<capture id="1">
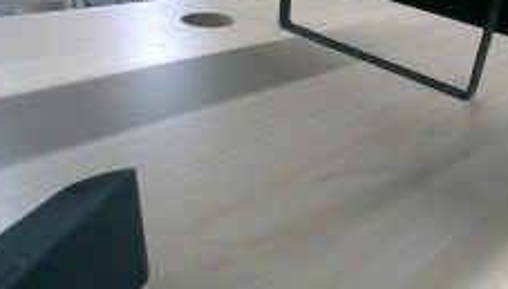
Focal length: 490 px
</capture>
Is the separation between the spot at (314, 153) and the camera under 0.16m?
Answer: nope
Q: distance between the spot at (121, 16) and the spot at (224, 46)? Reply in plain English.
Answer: Just about 0.107m.
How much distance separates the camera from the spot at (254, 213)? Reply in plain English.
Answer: About 0.202m.
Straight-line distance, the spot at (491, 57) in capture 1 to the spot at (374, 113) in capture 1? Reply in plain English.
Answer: It comes to 0.176m.
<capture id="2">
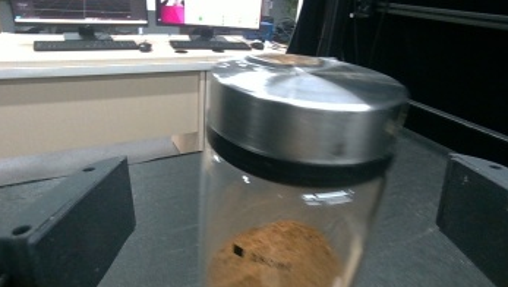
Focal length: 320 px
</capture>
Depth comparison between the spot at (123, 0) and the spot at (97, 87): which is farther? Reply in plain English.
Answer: The spot at (123, 0) is farther.
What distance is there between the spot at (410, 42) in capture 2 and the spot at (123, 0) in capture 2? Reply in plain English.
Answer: Best guess: 1.420m.
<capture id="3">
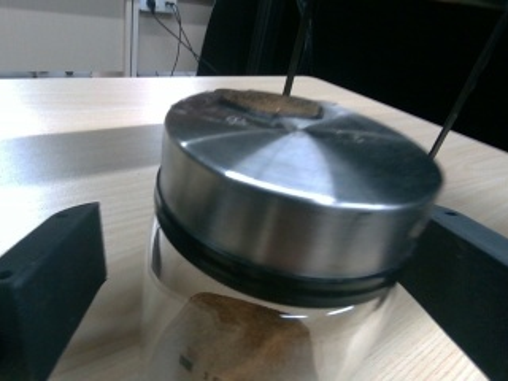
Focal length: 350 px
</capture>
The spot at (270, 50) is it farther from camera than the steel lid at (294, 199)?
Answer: yep
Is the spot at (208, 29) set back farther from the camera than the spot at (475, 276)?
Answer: yep
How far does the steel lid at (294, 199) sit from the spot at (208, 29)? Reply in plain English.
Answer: 1.666m
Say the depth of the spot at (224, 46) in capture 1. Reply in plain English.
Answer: Estimated at 0.383m.
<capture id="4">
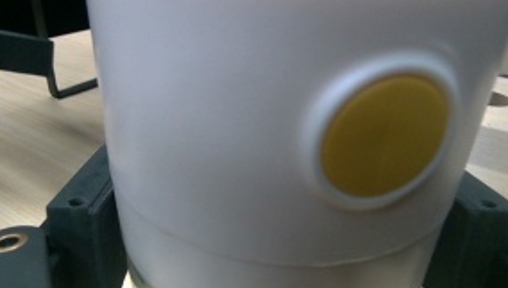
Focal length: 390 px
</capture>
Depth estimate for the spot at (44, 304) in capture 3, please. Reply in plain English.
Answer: Estimated at 0.063m.
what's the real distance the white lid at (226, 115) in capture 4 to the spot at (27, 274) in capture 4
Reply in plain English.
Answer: Looks like 0.041m.
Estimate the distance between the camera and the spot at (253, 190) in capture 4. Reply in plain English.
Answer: Estimated at 0.053m.
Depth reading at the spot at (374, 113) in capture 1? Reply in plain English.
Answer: 0.285m from the camera.
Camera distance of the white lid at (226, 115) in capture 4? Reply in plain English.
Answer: Looks like 0.048m.
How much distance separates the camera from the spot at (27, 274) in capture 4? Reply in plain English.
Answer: 0.058m from the camera.
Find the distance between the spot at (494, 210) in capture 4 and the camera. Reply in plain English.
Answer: 0.074m.
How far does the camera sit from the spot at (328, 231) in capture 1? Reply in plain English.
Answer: Around 0.192m.
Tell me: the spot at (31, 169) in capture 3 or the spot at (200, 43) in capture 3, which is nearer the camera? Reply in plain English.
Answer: the spot at (31, 169) in capture 3
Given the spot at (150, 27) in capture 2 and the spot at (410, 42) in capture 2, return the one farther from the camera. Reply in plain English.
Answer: I think the spot at (150, 27) in capture 2.
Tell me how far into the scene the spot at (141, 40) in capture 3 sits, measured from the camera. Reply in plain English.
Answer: Close to 1.525m.
